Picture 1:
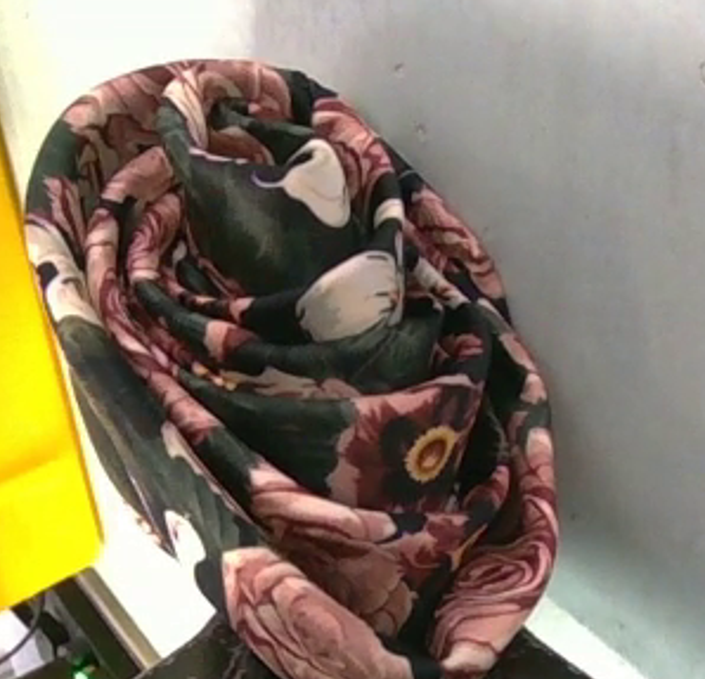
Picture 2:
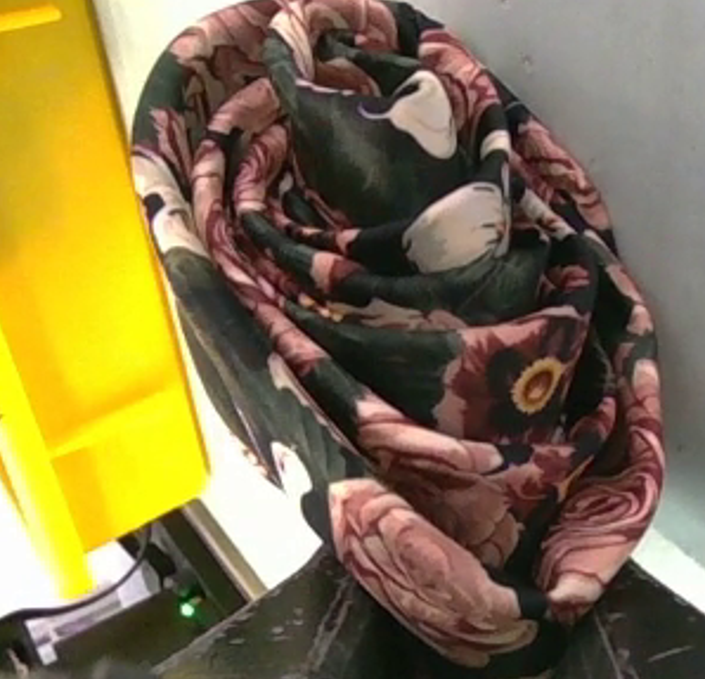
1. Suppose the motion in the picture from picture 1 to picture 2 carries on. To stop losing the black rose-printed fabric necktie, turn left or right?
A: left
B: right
B
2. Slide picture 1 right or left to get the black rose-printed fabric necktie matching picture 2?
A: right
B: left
A
